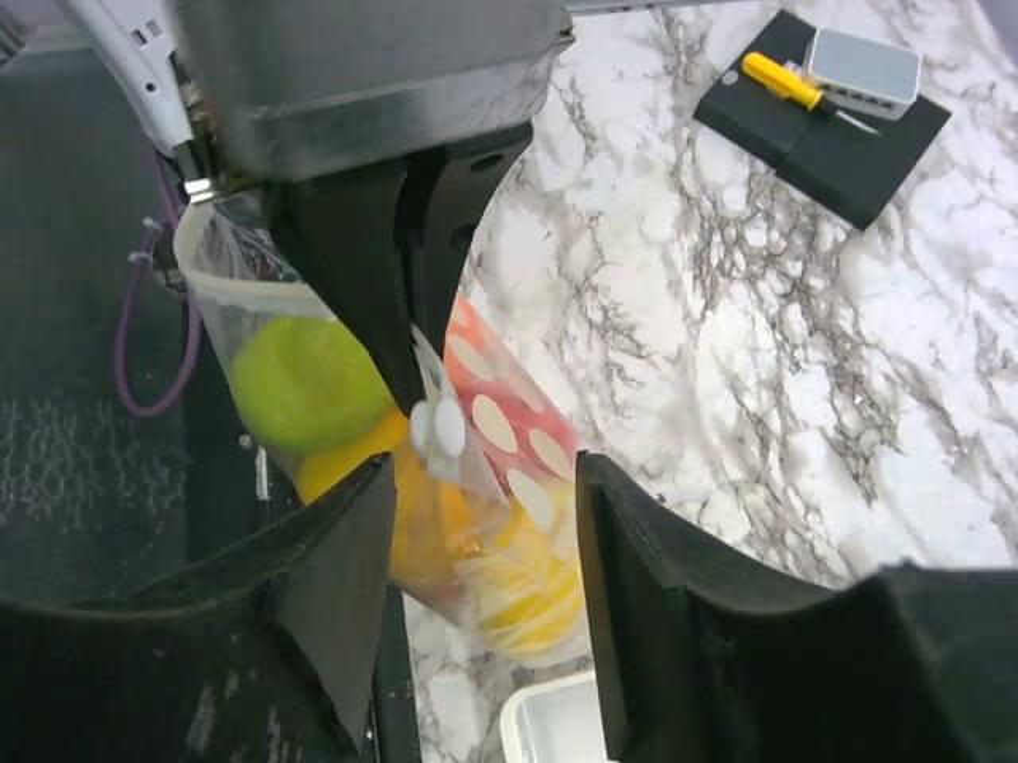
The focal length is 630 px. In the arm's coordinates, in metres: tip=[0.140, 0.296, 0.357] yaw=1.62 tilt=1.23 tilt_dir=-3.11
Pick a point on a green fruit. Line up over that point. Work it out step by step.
Green fruit: pixel (309, 388)
Spot straight below the gripper: (488, 508)
Gap right in the image ≈ -0.075 m
Gap up in the image ≈ 0.058 m
Image right, in the arm's axes = (cos(yaw), sin(yaw)) = (cos(1.62), sin(1.62)) = (-0.049, 0.999)
Image up, in the arm's axes = (-sin(yaw), cos(yaw)) = (-0.999, -0.049)
Move = gap right × image right + gap up × image up = -0.075 × (-0.049, 0.999) + 0.058 × (-0.999, -0.049) = (-0.054, -0.078) m
Goal = tip + move = (0.140, 0.296) + (-0.054, -0.078) = (0.086, 0.218) m
Distance to move = √((-0.054)² + (-0.078)²) = 0.095 m
Already lined up (within 0.02 m)? 0.095 ≥ 0.02, so no
